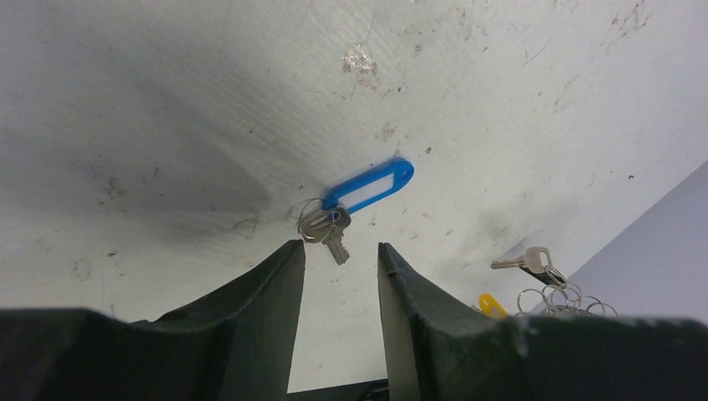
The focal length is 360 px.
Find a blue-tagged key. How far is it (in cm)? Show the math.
Pixel: (379, 183)
Endpoints: (323, 209), (412, 166)
Size in the image = √((412 - 323)² + (209 - 166)²) = 99 px
True size ≈ 5.0 cm
Depth = focal length × true size / size in the image = 360 × 5.0 / 99 = 18.2 cm
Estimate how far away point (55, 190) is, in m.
0.10
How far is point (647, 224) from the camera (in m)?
0.62
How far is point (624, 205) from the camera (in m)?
0.47
